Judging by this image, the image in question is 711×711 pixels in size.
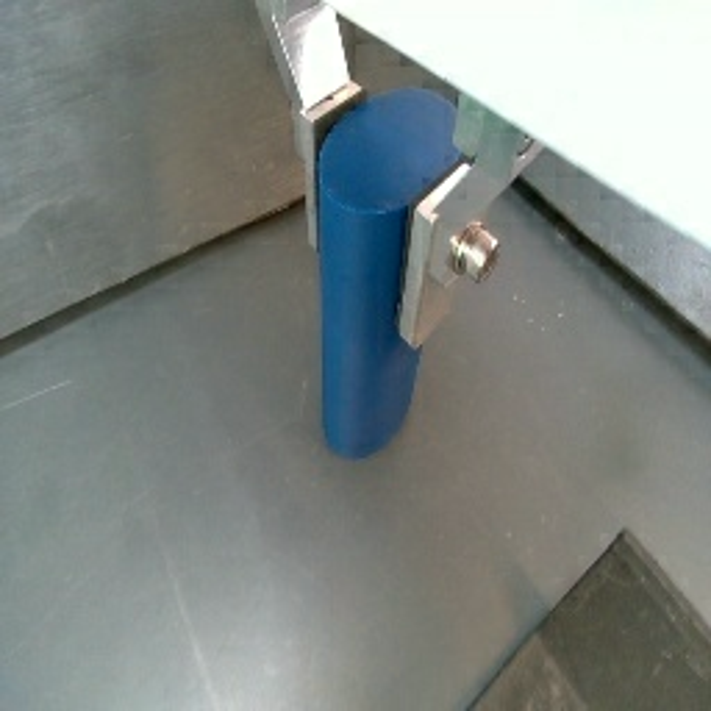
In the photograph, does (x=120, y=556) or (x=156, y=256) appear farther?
(x=156, y=256)

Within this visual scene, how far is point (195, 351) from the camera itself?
216 mm

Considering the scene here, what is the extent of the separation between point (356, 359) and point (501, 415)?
0.08m

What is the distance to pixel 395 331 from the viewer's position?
0.15 m

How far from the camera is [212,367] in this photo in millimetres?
211

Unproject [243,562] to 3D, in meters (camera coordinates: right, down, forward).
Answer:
(-0.040, 0.059, 0.167)

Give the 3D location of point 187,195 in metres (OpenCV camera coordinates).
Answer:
(-0.087, -0.067, 0.236)

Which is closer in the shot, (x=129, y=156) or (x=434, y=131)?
(x=434, y=131)

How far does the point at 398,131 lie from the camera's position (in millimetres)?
138

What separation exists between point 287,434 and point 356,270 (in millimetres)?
83

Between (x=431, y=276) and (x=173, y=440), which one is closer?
(x=431, y=276)

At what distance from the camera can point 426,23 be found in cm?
7.7

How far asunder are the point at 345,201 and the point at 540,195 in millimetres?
195

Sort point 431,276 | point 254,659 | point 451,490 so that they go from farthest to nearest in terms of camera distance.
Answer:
point 451,490 > point 254,659 > point 431,276

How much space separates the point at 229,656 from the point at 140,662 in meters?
0.03

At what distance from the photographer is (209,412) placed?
0.654ft

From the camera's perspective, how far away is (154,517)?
6.89 inches

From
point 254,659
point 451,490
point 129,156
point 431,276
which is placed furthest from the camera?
point 129,156

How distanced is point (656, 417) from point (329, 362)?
0.16m

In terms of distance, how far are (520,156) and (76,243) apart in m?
0.21

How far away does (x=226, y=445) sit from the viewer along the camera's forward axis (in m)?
0.19

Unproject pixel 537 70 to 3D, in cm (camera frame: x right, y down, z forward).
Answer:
(2.9, -3.3, 6.6)

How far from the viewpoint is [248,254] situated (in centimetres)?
25.0
